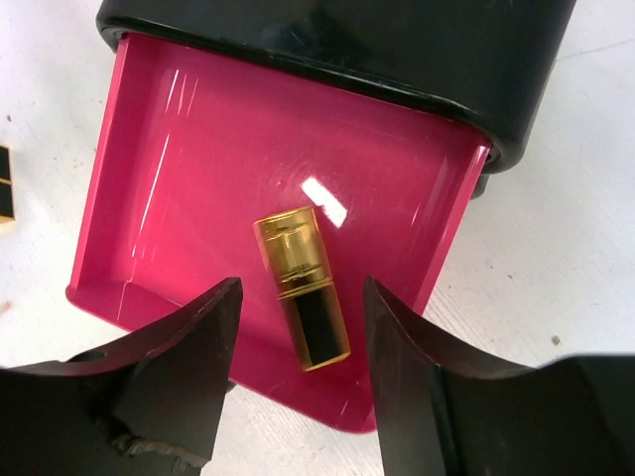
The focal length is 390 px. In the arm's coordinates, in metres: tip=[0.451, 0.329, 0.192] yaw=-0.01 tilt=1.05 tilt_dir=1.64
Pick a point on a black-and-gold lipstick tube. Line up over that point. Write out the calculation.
Black-and-gold lipstick tube: pixel (292, 245)
Spot straight below the gripper: (314, 290)
Gap right in the image ≈ -0.010 m
Gap up in the image ≈ 0.021 m
Image right, in the arm's axes = (cos(yaw), sin(yaw)) = (cos(-0.01), sin(-0.01)) = (1.000, -0.010)
Image up, in the arm's axes = (-sin(yaw), cos(yaw)) = (0.010, 1.000)
Move = gap right * image right + gap up * image up = -0.010 * (1.000, -0.010) + 0.021 * (0.010, 1.000) = (-0.010, 0.021) m
New position = tip + move = (0.451, 0.329) + (-0.010, 0.021) = (0.441, 0.350) m
Length of the move = sqrt((-0.010)^2 + 0.021^2) = 0.023 m
Lined up before the move (within 0.02 m)? 0.023 >= 0.02, so no
